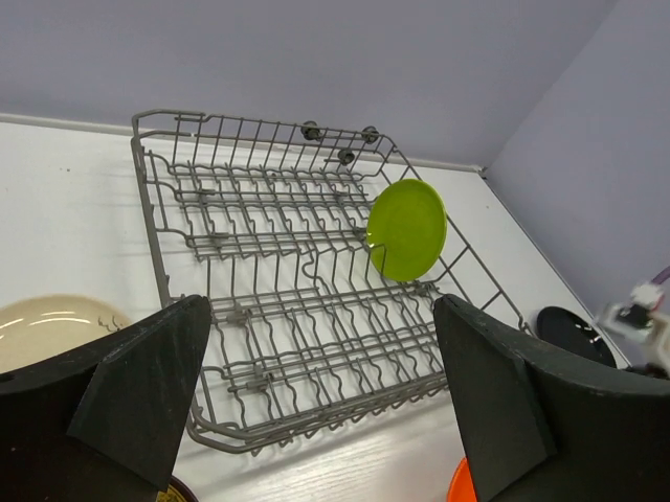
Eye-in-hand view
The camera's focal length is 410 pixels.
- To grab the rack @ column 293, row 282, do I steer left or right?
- Left
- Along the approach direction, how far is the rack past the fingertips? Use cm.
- About 23.6 cm
